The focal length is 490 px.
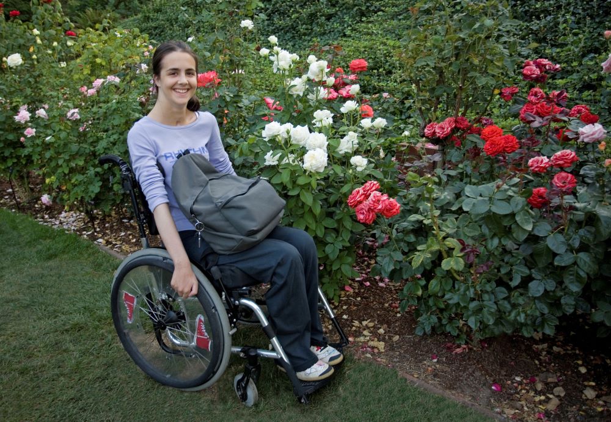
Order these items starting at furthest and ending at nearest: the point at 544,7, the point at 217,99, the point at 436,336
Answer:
the point at 544,7
the point at 217,99
the point at 436,336

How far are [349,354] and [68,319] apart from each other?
149 centimetres

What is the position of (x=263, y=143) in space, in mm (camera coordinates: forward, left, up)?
(2387, 203, 325)

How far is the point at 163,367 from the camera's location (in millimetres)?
2193

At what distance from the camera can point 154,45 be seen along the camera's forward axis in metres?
5.52

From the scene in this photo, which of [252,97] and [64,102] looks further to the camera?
[64,102]

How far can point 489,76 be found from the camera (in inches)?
97.8

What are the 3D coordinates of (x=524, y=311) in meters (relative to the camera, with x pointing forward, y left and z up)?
(2.01, -0.89, -0.41)

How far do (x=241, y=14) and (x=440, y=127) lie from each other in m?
1.45

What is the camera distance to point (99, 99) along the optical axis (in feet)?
11.7

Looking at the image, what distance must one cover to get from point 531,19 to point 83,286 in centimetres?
541

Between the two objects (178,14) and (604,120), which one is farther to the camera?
(178,14)

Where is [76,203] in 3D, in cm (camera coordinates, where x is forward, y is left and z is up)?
(385, 179, 6)

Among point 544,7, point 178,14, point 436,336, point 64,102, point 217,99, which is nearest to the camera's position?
point 436,336

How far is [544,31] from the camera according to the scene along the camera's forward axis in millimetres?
5297

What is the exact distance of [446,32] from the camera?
247 cm

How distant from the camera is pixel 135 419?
6.50ft

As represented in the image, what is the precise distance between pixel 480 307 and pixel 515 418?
44 centimetres

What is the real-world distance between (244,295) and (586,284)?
1.41 meters

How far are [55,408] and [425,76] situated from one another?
233 centimetres

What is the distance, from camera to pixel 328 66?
3234mm

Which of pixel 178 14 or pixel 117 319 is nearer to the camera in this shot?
pixel 117 319

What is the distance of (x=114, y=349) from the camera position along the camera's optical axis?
238cm
